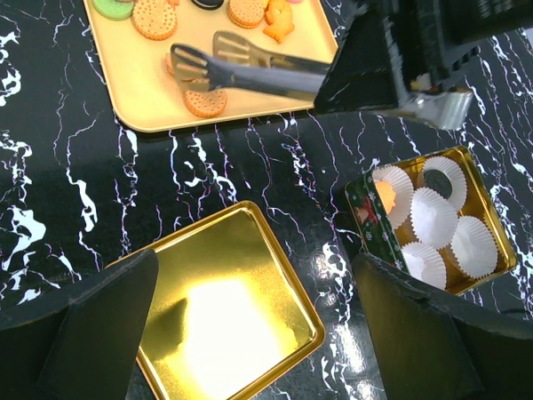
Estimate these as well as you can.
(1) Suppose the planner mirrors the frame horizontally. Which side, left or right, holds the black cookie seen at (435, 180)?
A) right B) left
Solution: B
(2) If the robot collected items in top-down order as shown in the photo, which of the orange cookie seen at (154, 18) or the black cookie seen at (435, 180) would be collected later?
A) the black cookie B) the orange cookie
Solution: A
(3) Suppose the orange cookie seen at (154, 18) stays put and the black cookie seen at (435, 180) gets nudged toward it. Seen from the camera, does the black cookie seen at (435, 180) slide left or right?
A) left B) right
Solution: A
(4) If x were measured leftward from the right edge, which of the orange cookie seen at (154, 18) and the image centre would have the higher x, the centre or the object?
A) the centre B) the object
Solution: B
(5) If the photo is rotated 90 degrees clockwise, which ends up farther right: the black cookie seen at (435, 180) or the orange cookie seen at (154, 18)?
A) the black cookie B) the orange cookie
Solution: B
